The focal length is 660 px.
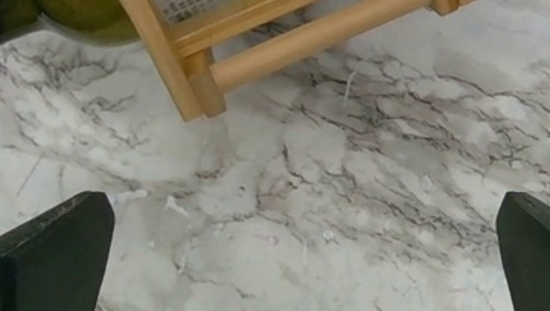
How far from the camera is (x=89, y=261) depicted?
0.142m

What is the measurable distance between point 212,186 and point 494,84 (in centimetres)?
19.0

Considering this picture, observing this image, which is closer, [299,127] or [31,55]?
[299,127]

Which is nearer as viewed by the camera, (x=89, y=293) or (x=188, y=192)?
(x=89, y=293)

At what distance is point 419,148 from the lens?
408mm

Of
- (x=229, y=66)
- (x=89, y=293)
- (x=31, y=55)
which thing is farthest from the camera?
(x=31, y=55)

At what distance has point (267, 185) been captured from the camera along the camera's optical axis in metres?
0.417

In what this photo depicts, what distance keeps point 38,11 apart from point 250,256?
7.55 inches

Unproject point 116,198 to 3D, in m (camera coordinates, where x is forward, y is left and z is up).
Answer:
(0.430, 0.099, -0.027)

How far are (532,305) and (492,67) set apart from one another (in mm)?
314

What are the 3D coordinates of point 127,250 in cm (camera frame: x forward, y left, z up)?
(42.2, 9.0, -5.8)

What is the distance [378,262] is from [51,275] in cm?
29.6

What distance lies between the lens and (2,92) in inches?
18.12

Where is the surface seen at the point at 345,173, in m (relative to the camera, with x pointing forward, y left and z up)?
(0.412, -0.045, -0.011)

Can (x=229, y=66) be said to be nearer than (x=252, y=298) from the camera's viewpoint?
Yes

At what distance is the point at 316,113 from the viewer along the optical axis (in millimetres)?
423

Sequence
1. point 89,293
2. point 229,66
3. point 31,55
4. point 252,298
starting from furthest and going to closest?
point 31,55
point 252,298
point 229,66
point 89,293

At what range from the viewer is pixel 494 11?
1.380 ft

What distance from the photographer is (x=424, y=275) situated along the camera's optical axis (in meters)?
0.391

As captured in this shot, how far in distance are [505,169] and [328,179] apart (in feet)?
0.358

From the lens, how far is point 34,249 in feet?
0.379

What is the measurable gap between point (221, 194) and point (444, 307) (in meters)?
0.151

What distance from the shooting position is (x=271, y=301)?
401mm
